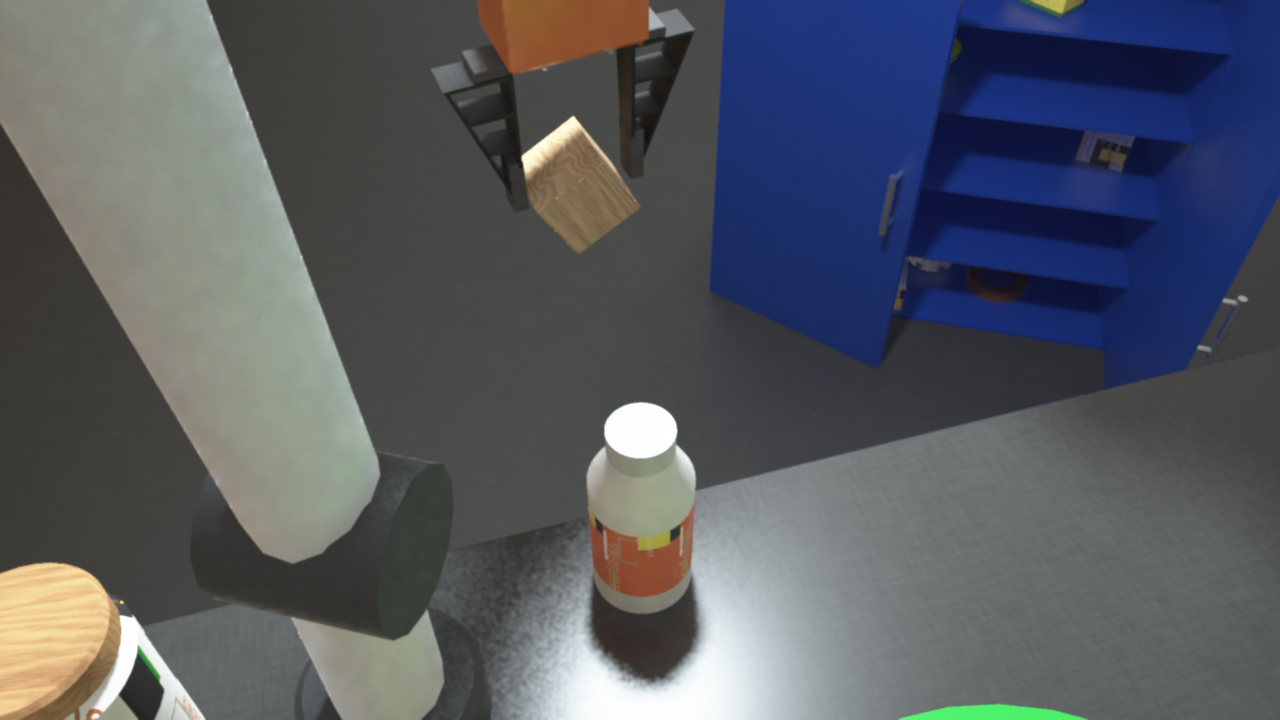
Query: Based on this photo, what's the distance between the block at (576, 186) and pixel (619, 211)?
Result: Approximately 36 mm.
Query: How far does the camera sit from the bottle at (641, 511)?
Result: Approximately 430 mm.
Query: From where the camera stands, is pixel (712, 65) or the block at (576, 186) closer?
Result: The block at (576, 186).
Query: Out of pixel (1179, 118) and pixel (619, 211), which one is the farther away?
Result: Pixel (1179, 118).
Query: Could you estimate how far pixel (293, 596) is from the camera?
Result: Approximately 322 mm.
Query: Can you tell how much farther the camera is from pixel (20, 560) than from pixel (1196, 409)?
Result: Approximately 926 mm.
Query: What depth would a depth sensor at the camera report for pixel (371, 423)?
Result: Approximately 1679 mm.
